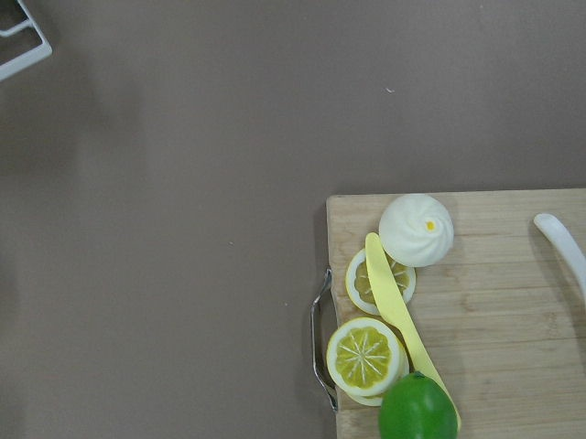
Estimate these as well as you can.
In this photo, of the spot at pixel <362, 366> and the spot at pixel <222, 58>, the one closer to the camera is the spot at pixel <362, 366>.
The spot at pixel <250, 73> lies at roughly 39 centimetres from the camera.
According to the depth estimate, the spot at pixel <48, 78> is 37 centimetres from the camera.
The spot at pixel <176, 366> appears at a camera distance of 35 centimetres.
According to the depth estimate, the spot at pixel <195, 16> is 39 centimetres from the camera.
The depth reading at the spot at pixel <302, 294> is 36 centimetres.
